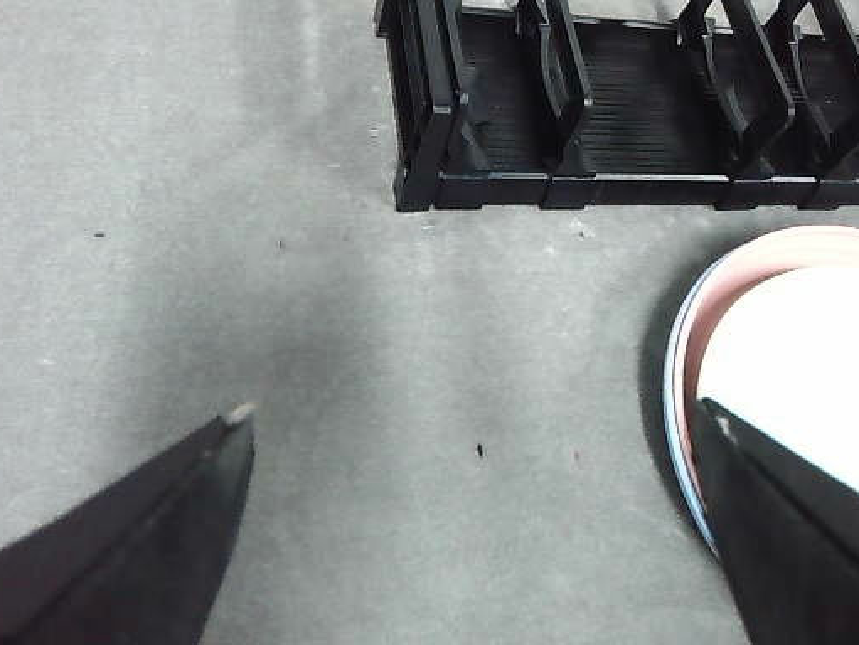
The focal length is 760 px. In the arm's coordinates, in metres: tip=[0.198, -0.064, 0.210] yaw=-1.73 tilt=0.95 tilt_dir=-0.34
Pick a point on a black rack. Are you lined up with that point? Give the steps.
Black rack: pixel (531, 105)
Spot straight below the gripper: (350, 596)
Offset right in the image ≈ 0.072 m
Offset up in the image ≈ 0.233 m
Image right, in the arm's axes = (cos(yaw), sin(yaw)) = (cos(-1.73), sin(-1.73)) = (-0.159, -0.987)
Image up, in the arm's axes = (-sin(yaw), cos(yaw)) = (0.987, -0.159)
Move = offset right × image right + offset up × image up = 0.072 × (-0.159, -0.987) + 0.233 × (0.987, -0.159) = (0.219, -0.108) m
New position = tip + move = (0.198, -0.064) + (0.219, -0.108) = (0.417, -0.172) m
Distance to move = √(0.219² + (-0.108)²) = 0.244 m
Lined up (within 0.02 m)? 0.244 ≥ 0.02, so no
